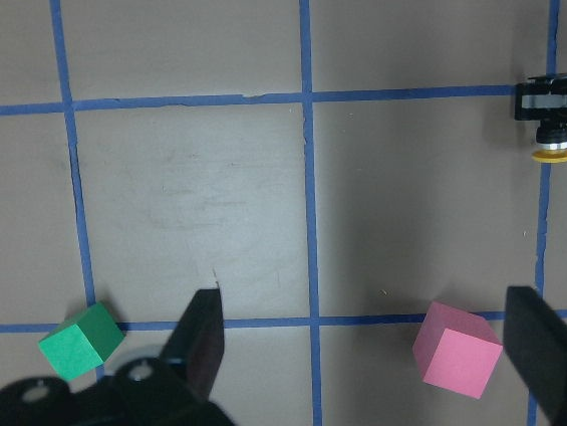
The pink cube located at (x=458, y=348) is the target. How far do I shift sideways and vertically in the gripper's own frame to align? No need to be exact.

To center the pink cube located at (x=458, y=348) on the tool axis, the gripper moves 4 inches right and 7 inches down.

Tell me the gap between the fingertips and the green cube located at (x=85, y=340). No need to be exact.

Right now, the green cube located at (x=85, y=340) is 16 inches from the gripper tips.

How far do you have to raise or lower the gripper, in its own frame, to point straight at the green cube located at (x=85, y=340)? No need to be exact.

For the arm to point straight at the green cube located at (x=85, y=340), its up/down shift in the gripper's frame is 7 inches down.

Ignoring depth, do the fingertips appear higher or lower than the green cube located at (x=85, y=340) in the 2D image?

The fingertips are higher in the 2D image.

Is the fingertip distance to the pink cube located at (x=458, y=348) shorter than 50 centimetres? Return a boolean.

True

